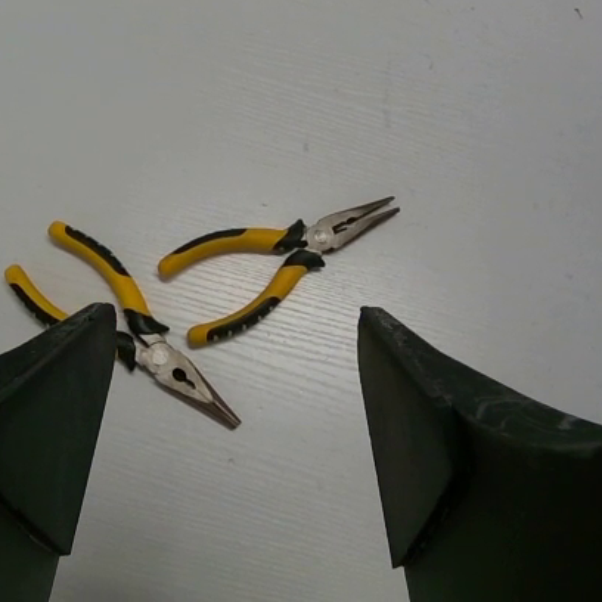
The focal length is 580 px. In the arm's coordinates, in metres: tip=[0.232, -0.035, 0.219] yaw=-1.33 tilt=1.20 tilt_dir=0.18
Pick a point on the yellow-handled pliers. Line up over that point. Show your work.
Yellow-handled pliers: pixel (145, 350)
Where the gripper would land: (201, 387)
Offset right in the picture ≈ -0.033 m
Offset up in the picture ≈ 0.020 m
Picture right, in the arm's axes = (cos(yaw), sin(yaw)) = (cos(-1.33), sin(-1.33)) = (0.238, -0.971)
Picture up, in the arm's axes = (-sin(yaw), cos(yaw)) = (0.971, 0.238)
Move = offset right × picture right + offset up × picture up = -0.033 × (0.238, -0.971) + 0.020 × (0.971, 0.238) = (0.012, 0.037) m
New position = tip + move = (0.232, -0.035) + (0.012, 0.037) = (0.244, 0.002) m
Length of the move = √(0.012² + 0.037²) = 0.039 m
Lined up already (within 0.02 m)? 0.039 ≥ 0.02, so no
